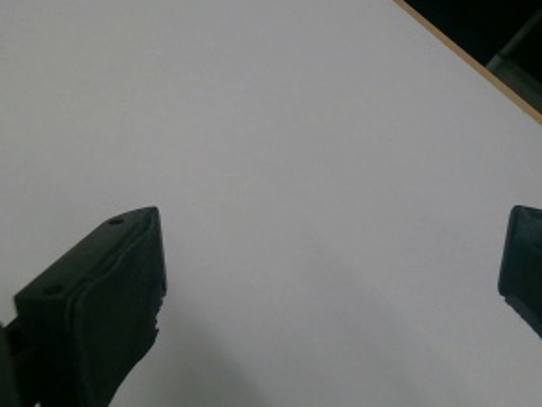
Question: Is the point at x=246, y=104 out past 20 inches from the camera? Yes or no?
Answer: No.

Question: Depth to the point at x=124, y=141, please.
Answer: The distance between the camera and the point at x=124, y=141 comes out to 6.7 inches.

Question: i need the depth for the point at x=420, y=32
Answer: From the lens, the point at x=420, y=32 is about 15.6 inches away.

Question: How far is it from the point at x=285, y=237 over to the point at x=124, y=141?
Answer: The Euclidean distance from the point at x=285, y=237 to the point at x=124, y=141 measures 3.1 inches.

